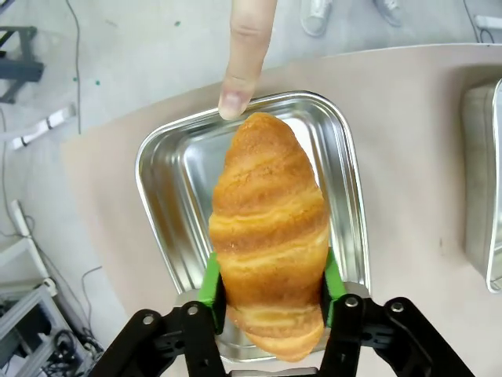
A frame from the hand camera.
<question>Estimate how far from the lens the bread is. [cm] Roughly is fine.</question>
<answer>11 cm.</answer>
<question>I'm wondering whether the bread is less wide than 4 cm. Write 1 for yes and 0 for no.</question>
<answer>0</answer>
